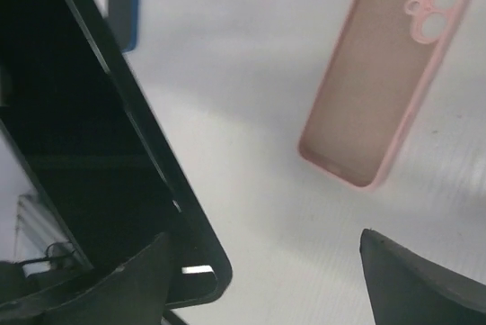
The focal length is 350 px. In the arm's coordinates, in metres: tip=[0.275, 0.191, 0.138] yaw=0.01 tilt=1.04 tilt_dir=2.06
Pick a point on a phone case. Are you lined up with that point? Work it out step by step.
Phone case: at (402, 21)
Going straight down, the gripper lands at: (380, 220)
Error right in the picture: about 0.017 m
Error up in the picture: about 0.136 m
Picture right, in the arm's axes = (cos(yaw), sin(yaw)) = (cos(0.01), sin(0.01)) = (1.000, 0.010)
Picture up, in the arm's axes = (-sin(yaw), cos(yaw)) = (-0.010, 1.000)
Move = error right * picture right + error up * picture up = 0.017 * (1.000, 0.010) + 0.136 * (-0.010, 1.000) = (0.016, 0.136) m
New position = tip + move = (0.275, 0.191) + (0.016, 0.136) = (0.291, 0.327) m
Distance to move = sqrt(0.016^2 + 0.136^2) = 0.137 m
Lined up (within 0.02 m)? 0.137 >= 0.02, so no
